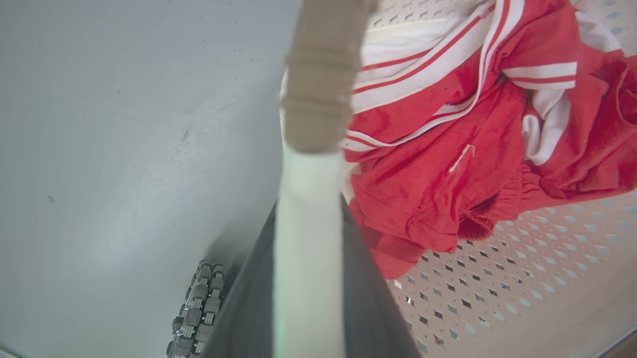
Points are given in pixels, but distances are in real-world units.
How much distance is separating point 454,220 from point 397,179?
0.069m

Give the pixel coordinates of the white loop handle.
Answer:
(305, 189)

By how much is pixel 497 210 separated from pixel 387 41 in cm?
19.8

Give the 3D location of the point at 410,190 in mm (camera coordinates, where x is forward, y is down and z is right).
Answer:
(218, 17, 84)

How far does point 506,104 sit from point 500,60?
3.7 cm

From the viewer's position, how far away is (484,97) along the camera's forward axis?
207 millimetres

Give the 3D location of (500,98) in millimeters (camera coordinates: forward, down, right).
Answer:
(202, -63, 156)

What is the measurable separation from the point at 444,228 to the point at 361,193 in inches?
3.30

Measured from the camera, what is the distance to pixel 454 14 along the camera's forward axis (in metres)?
0.202

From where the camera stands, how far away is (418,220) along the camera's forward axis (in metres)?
0.224

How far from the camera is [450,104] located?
0.686 feet

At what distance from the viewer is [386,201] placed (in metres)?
0.223

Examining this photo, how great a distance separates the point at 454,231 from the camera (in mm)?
226

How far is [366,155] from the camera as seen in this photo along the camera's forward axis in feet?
0.737

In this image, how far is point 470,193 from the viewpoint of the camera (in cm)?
22.1
